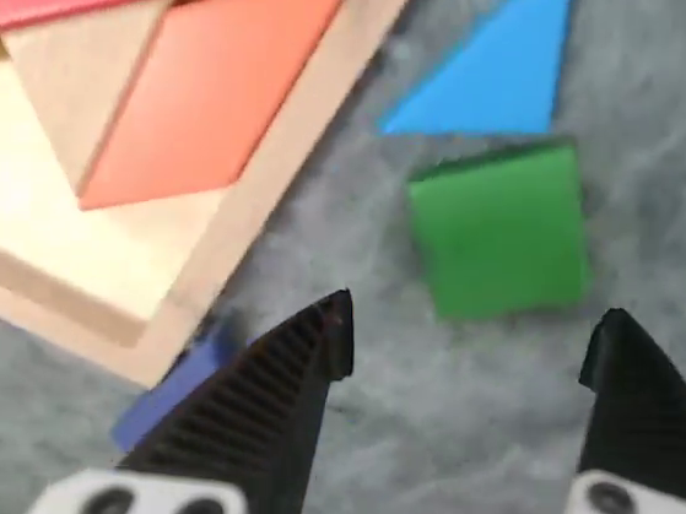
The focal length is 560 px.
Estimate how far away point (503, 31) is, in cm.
10.2
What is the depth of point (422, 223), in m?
0.122
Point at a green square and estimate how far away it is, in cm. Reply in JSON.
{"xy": [500, 228], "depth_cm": 12.1}
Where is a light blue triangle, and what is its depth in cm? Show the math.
Location: (495, 69)
Edge pixels: (474, 32), (552, 110)
Apparent size = √((552 - 474)² + (110 - 32)²) = 110 px
Physical size ≈ 2.1 cm
Distance from the camera = focal length × physical size / apparent size = 560 × 2.1 / 110 = 10.7 cm
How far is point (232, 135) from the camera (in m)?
0.113
